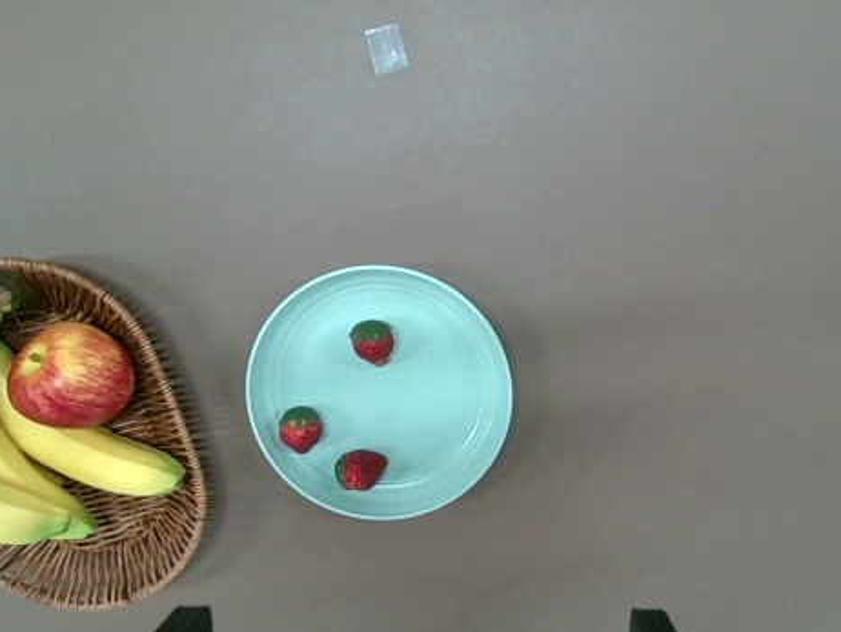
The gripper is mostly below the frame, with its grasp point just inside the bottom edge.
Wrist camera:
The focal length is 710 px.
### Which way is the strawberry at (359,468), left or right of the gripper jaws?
Left

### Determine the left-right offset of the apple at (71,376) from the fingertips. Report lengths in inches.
10 inches to the left

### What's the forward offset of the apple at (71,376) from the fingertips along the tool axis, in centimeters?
~30 centimeters

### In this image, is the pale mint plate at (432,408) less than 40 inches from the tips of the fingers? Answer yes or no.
Yes

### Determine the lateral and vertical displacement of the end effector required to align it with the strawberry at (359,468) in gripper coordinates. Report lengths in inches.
3 inches to the left / 2 inches down

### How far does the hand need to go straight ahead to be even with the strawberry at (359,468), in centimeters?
~36 centimeters

